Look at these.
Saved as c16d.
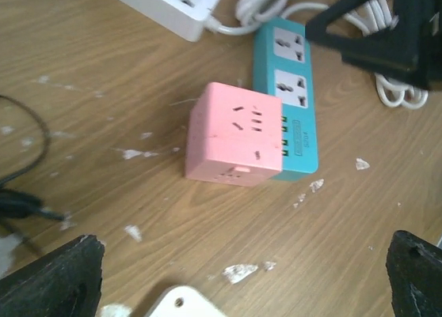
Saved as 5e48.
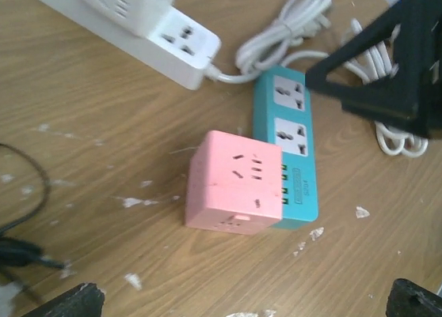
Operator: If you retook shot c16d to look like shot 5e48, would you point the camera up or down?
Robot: Up
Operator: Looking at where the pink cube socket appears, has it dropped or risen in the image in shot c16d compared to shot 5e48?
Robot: Risen
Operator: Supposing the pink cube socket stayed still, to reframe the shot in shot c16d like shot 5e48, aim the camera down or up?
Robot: Up
